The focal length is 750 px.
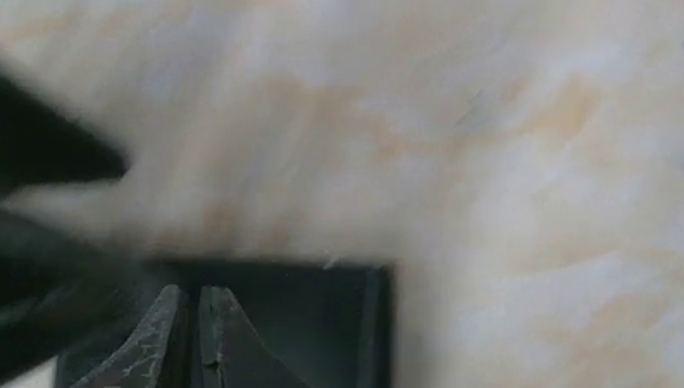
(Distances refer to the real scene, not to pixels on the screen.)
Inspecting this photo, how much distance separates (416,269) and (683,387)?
0.243 ft

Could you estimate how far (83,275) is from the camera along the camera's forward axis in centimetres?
18.2

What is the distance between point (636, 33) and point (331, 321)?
0.120m

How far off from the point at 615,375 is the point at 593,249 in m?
0.034

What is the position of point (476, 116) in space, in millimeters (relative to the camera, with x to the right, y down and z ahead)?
(39, -23, 234)

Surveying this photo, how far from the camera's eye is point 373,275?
22.2cm

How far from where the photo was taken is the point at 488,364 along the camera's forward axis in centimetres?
22.0

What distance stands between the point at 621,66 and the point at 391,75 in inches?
2.56

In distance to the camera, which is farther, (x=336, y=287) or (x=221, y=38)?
(x=221, y=38)

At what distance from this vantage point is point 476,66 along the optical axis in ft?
0.779

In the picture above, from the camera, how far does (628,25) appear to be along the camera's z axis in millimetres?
230

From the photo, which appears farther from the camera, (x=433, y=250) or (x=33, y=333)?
(x=433, y=250)

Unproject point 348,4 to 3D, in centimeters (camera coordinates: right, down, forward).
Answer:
(0.1, -6.3, 25.2)

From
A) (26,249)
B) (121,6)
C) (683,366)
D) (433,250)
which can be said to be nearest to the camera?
(26,249)

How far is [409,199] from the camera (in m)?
0.234

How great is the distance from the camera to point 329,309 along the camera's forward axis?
0.220 m

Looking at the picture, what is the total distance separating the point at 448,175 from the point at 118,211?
0.114 m

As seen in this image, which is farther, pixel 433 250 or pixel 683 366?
pixel 433 250

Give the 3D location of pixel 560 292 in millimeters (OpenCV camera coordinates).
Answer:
(59, 27, 219)

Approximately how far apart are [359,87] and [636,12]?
8.2cm

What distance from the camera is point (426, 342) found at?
225 millimetres

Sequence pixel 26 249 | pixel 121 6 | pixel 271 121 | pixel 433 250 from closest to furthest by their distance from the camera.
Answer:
pixel 26 249 → pixel 433 250 → pixel 271 121 → pixel 121 6

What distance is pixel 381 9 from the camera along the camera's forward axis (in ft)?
0.815
